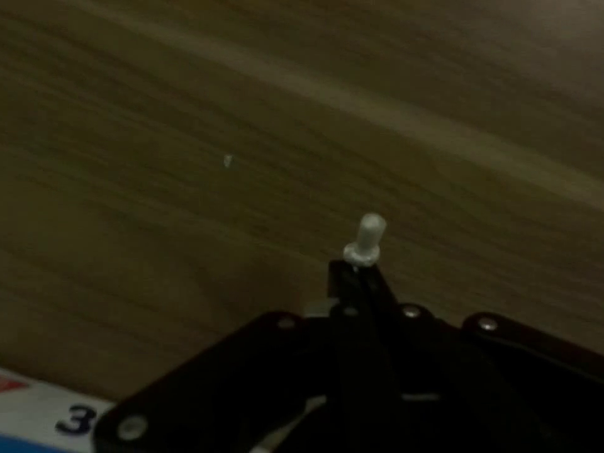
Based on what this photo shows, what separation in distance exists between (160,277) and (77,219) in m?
0.046

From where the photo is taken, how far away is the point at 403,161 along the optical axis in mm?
203

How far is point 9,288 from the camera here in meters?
0.215

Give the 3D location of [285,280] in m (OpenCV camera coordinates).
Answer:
(-0.008, 0.026, 0.218)

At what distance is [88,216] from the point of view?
0.677ft

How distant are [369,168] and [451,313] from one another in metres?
0.081

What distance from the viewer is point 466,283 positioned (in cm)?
22.0

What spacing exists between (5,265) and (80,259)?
3.7 cm

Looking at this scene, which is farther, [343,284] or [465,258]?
[465,258]

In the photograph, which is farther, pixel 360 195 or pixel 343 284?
pixel 360 195

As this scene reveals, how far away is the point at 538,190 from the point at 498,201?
0.017 m

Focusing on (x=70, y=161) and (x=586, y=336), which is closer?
(x=70, y=161)

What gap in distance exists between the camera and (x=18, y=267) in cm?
21.2

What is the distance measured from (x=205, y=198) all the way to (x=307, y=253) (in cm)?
5.3

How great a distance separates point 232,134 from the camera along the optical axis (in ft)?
0.649

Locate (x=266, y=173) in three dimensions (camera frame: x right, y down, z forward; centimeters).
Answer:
(-1.6, -2.3, 20.3)

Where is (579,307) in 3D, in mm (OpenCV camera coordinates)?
(129, 38, 224)

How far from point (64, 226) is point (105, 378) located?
8.2 cm

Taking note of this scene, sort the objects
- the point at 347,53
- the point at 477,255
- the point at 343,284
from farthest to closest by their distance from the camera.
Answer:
the point at 477,255, the point at 347,53, the point at 343,284

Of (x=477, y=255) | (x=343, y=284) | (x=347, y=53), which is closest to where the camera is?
(x=343, y=284)

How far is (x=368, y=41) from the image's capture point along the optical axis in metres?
0.188

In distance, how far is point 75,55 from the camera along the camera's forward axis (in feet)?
0.613

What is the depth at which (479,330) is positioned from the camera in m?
0.121
